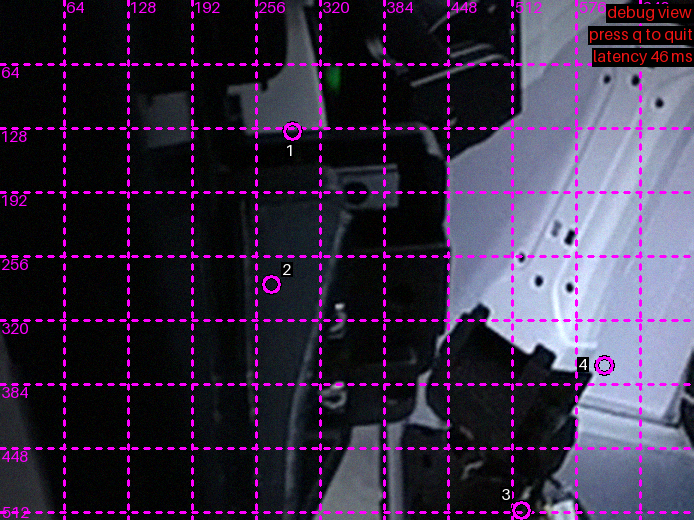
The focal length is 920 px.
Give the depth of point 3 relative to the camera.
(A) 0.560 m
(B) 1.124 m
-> A
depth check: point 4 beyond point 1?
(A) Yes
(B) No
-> A
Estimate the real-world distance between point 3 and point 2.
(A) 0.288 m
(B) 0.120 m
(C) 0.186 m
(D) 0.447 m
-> D
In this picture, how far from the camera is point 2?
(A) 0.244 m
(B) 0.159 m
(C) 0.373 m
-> B
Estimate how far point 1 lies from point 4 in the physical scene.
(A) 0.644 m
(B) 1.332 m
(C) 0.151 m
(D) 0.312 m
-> A
